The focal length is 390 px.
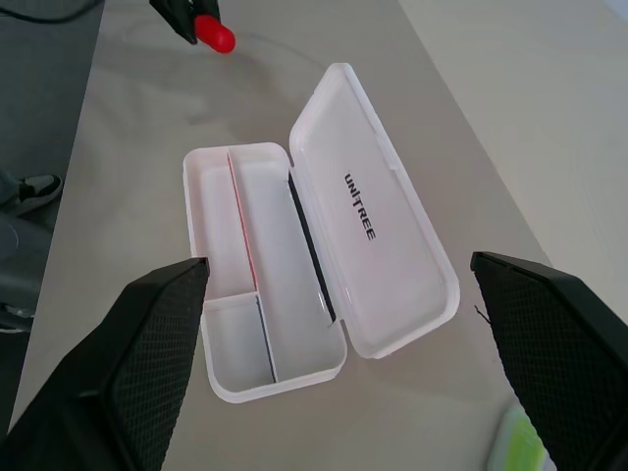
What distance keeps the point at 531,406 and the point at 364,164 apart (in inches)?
7.20

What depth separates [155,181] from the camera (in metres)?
0.32

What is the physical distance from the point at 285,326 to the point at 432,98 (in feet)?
1.01

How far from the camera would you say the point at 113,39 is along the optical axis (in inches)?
15.81

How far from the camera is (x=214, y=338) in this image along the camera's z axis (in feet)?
0.84

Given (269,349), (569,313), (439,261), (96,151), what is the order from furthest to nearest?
(96,151) → (269,349) → (439,261) → (569,313)

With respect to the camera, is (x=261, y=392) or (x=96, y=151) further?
(x=96, y=151)

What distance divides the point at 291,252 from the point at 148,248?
10.5 cm

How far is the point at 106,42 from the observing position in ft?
1.30

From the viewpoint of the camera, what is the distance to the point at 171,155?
331 millimetres

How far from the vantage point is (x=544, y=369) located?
2.84 inches

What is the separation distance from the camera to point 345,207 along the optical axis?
26.1cm

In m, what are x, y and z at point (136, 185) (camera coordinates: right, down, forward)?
(-0.138, -0.039, 0.310)

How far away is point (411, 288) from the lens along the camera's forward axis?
204 millimetres

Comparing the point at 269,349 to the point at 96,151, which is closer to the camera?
the point at 269,349

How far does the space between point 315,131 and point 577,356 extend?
254 mm

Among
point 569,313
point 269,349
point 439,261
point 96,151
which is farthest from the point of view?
point 96,151

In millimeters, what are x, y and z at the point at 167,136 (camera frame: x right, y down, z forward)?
(-125, -87, 341)

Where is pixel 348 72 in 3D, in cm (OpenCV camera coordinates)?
(2.6, -10.8, 25.6)

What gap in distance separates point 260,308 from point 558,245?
0.26 meters

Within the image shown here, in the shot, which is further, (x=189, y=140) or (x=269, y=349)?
(x=189, y=140)

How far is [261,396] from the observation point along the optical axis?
23.3cm

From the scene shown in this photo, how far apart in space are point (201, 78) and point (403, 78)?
0.22 m
